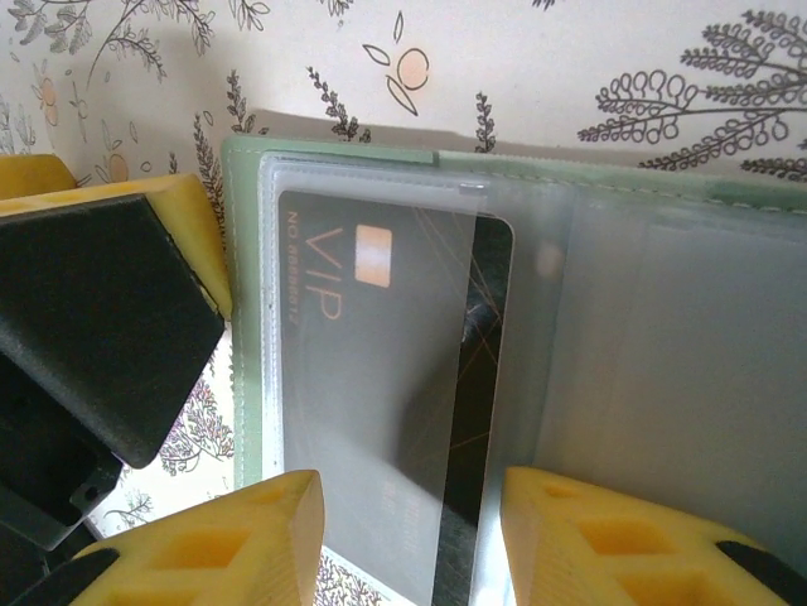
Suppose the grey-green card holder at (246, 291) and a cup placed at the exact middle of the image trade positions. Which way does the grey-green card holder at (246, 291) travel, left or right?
right

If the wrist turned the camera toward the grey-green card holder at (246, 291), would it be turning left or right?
left

